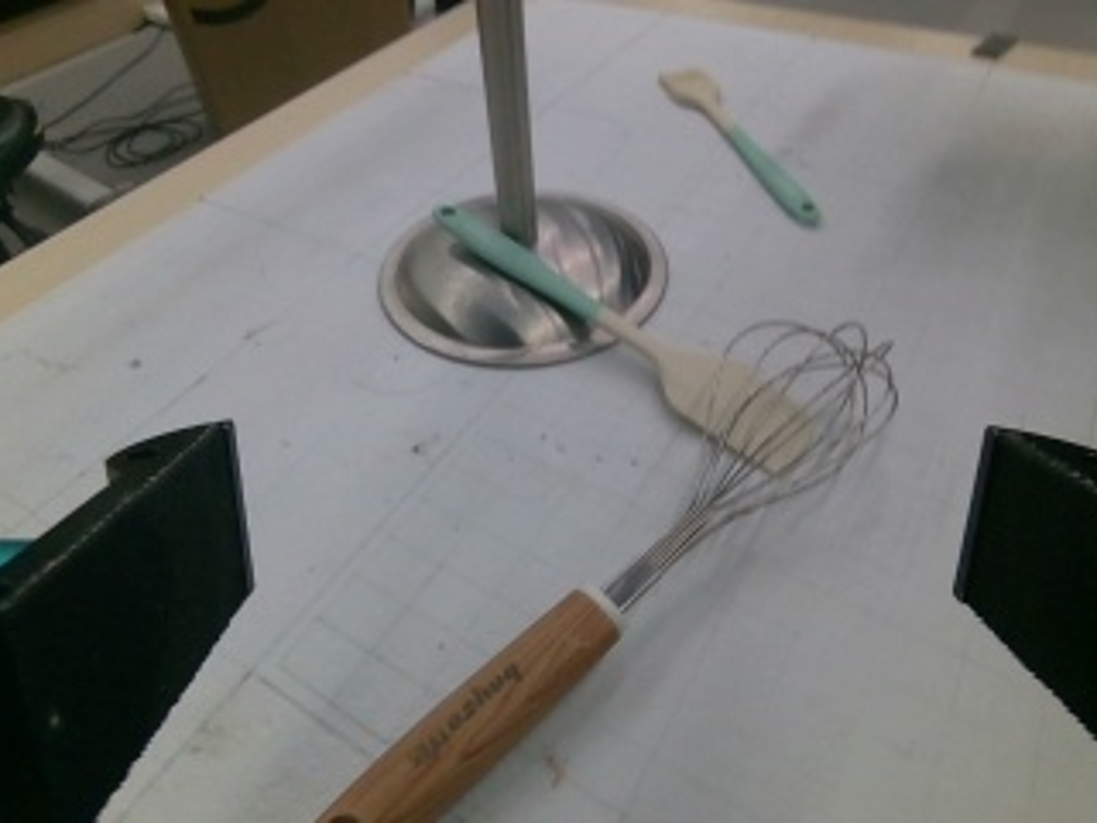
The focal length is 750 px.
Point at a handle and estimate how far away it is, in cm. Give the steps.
Pixel: (488, 711)
Edges: (451, 697), (501, 752)
Size in the image = sqrt((501 - 451)**2 + (752 - 697)**2) = 74 px
Actual size ~ 2.1 cm
Distance from the camera = focal length * actual size / size in the image = 750 * 2.1 / 74 = 21.3 cm
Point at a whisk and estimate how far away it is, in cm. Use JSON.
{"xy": [824, 368], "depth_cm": 32.9}
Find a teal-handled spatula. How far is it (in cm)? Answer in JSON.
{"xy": [690, 87], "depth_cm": 51.5}
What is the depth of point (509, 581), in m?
0.265
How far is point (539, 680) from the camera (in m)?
0.217
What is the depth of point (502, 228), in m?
0.370
